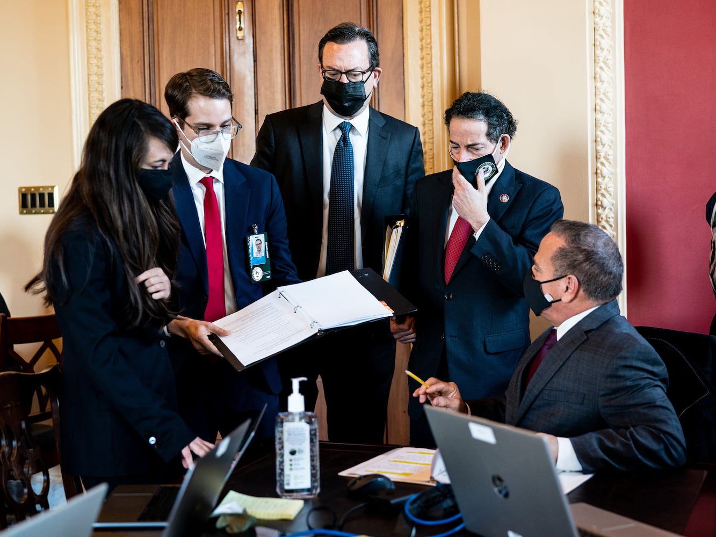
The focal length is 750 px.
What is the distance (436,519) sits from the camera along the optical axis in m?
1.20

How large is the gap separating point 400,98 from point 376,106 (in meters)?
0.12

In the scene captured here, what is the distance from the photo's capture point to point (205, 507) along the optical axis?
1085 mm

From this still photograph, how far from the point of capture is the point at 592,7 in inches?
113

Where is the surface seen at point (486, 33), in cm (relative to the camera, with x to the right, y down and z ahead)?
(52, -94, 302)

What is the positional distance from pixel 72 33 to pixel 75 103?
33cm

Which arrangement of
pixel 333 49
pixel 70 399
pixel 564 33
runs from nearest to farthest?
1. pixel 70 399
2. pixel 333 49
3. pixel 564 33

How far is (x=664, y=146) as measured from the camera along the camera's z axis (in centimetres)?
283

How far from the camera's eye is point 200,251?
2.12 metres

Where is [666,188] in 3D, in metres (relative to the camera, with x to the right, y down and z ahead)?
(1.16, -0.30, 2.84)

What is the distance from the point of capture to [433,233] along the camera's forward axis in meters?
2.37

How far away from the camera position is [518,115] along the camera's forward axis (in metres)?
2.98

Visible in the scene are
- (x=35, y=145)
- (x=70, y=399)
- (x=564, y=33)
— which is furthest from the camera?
(x=35, y=145)

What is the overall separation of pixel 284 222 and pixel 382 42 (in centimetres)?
139

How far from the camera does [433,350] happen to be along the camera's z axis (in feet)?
7.55

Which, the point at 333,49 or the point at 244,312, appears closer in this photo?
the point at 244,312

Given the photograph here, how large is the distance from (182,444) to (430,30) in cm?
231

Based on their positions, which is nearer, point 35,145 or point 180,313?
point 180,313

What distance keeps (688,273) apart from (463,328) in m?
1.11

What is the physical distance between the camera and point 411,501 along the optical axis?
4.13ft

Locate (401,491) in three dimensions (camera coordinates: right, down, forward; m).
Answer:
(0.08, 0.39, 1.33)

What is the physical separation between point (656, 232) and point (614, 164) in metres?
0.30
